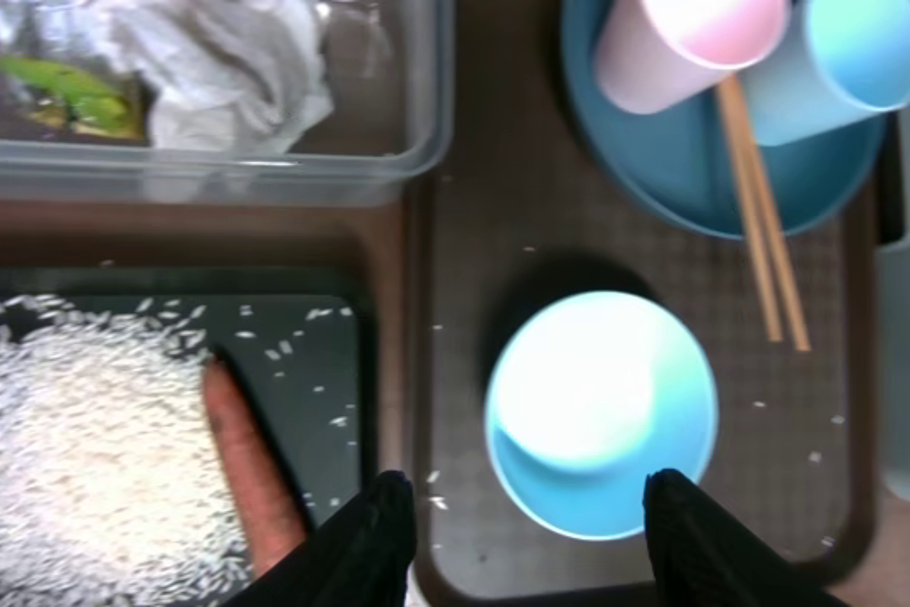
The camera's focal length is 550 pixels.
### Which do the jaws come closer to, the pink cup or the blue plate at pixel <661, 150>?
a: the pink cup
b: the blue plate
a

